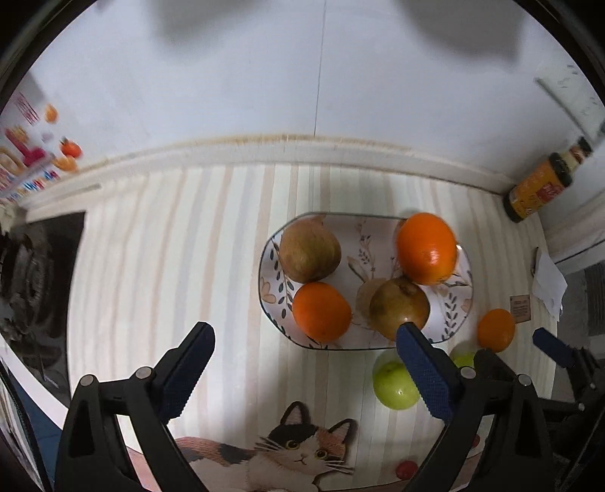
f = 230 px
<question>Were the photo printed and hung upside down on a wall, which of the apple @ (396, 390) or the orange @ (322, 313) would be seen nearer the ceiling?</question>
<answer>The apple.</answer>
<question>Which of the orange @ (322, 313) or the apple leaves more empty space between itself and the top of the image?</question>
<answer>The apple.</answer>
